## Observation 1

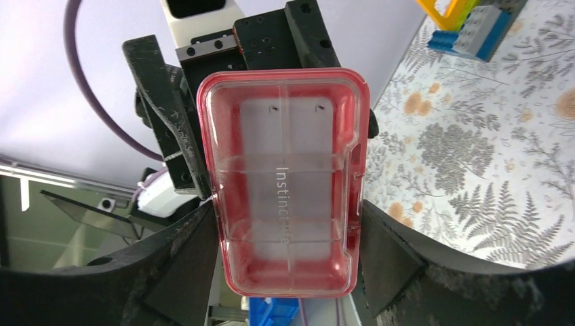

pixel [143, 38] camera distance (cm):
18.3
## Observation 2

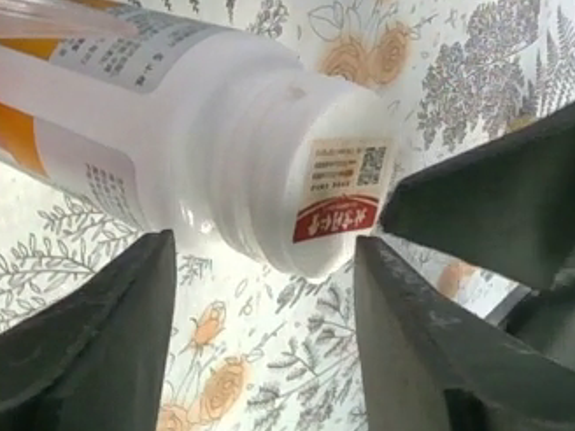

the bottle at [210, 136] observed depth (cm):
14.0
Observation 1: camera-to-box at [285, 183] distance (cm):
12.6
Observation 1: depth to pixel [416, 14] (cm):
65.7
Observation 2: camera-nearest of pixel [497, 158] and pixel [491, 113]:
pixel [497, 158]
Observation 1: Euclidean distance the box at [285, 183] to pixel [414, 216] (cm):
44.1
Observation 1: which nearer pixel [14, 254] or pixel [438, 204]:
pixel [438, 204]
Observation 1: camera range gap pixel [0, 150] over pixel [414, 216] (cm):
24.2
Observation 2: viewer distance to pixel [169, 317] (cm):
13.2
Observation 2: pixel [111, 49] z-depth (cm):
15.4
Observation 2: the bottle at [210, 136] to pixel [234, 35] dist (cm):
2.6
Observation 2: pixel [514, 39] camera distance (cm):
47.1
